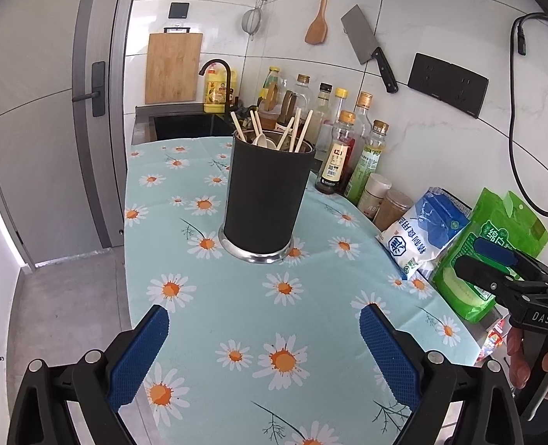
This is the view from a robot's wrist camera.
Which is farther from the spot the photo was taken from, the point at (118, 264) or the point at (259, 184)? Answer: The point at (118, 264)
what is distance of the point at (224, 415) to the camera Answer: 0.167 m
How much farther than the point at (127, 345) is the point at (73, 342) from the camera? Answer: 0.725 m
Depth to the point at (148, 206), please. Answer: 0.397 m
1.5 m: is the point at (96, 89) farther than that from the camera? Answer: No
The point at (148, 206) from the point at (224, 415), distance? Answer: 0.363 m
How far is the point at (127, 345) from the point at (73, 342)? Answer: 1.344 m
